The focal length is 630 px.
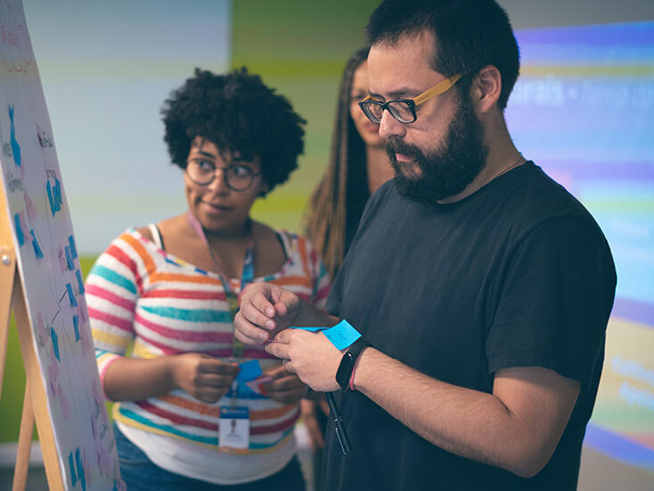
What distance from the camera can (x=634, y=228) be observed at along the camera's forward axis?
6.84 feet

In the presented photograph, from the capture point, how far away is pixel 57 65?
3122 millimetres

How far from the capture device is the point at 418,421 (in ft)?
3.35

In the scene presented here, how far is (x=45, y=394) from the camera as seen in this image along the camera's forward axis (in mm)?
1031

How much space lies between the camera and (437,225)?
1.22m

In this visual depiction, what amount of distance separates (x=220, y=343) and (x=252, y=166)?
1.60 feet

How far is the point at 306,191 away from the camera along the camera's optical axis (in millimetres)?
3554

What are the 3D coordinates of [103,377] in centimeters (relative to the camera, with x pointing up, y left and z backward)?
(-32, 55, -155)

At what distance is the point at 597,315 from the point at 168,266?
104 cm

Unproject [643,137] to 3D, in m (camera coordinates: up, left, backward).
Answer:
(0.35, -1.03, -2.05)

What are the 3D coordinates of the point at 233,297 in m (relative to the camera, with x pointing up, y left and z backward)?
(-0.14, 0.24, -1.63)

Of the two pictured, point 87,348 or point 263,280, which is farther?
point 263,280

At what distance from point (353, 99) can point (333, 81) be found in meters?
1.27

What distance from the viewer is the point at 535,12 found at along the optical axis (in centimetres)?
262

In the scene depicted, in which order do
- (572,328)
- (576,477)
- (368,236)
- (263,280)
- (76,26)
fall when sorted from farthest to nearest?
(76,26), (263,280), (368,236), (576,477), (572,328)

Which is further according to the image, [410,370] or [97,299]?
[97,299]

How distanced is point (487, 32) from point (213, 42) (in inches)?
96.2

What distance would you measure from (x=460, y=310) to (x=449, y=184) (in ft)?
0.78

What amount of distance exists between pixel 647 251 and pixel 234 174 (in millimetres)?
1343

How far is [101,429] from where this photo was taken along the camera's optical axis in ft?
4.54

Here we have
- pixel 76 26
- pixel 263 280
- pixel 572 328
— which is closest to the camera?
pixel 572 328

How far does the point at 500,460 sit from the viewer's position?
97 cm

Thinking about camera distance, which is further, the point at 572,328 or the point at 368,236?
the point at 368,236
